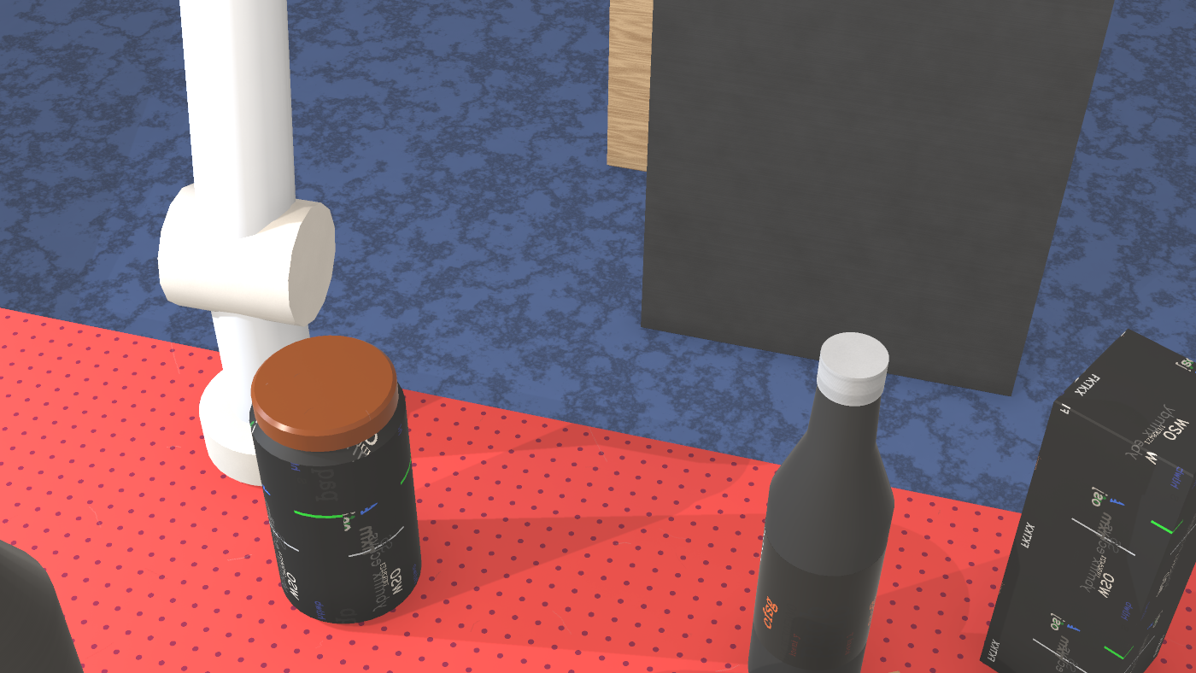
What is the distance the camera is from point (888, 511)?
0.74 meters

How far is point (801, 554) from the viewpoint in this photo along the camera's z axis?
745mm

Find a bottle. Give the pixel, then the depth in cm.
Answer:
(826, 523), 73.0 cm

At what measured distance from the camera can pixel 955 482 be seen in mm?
2136

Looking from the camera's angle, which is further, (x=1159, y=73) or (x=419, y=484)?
(x=1159, y=73)

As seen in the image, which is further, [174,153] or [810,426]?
[174,153]

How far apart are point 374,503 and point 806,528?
0.22 metres

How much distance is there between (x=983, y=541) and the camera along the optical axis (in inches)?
36.08

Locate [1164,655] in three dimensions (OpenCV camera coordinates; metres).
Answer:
(0.309, 0.174, 0.857)

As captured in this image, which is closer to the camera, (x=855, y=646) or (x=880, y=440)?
(x=855, y=646)

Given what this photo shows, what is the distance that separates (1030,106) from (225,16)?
137.5 cm

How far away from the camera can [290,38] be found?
2.96 metres

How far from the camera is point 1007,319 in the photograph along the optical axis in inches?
85.36

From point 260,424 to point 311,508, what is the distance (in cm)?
5.1

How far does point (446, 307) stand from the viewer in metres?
2.39

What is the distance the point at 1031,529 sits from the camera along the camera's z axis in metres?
0.77

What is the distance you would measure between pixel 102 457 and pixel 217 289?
176mm

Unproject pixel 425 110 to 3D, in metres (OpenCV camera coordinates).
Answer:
(-0.306, -0.400, 2.785)

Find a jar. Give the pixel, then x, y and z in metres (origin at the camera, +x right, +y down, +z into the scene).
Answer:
[337, 477], at (-0.130, 0.070, 0.782)
